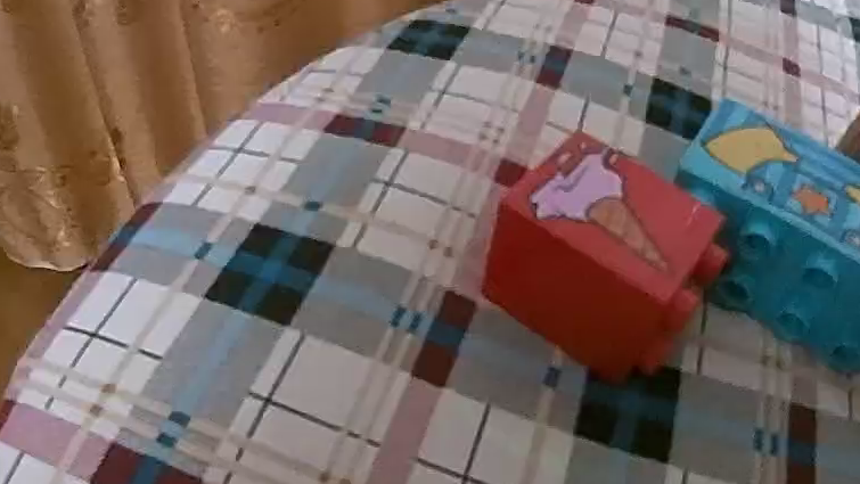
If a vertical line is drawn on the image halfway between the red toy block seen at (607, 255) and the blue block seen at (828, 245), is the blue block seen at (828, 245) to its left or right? Right.
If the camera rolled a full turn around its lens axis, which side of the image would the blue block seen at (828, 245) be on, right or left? Right.
